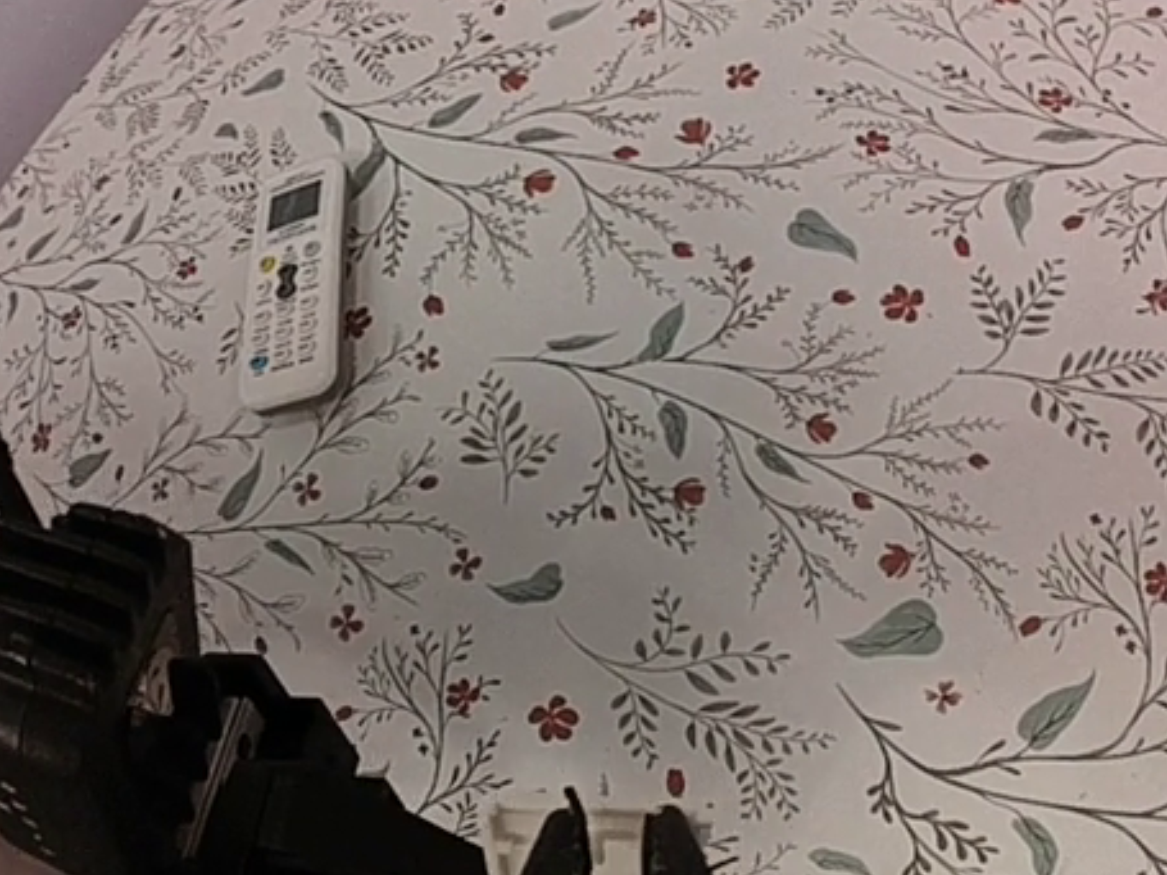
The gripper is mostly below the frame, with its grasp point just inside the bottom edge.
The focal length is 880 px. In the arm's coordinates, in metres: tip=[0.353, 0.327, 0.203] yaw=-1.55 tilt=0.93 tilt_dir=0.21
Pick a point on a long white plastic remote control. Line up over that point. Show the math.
Long white plastic remote control: pixel (293, 306)
Where the gripper would land: (756, 808)
Offset right in the picture ≈ -0.182 m
Offset up in the picture ≈ 0.207 m
Picture right, in the arm's axes = (cos(yaw), sin(yaw)) = (cos(-1.55), sin(-1.55)) = (0.021, -1.000)
Picture up, in the arm's axes = (-sin(yaw), cos(yaw)) = (1.000, 0.021)
Move = offset right × picture right + offset up × picture up = -0.182 × (0.021, -1.000) + 0.207 × (1.000, 0.021) = (0.203, 0.186) m
New position = tip + move = (0.353, 0.327) + (0.203, 0.186) = (0.556, 0.513) m
Distance to move = √(0.203² + 0.186²) = 0.275 m
Lined up to begin with (within 0.02 m)? 0.275 ≥ 0.02, so no
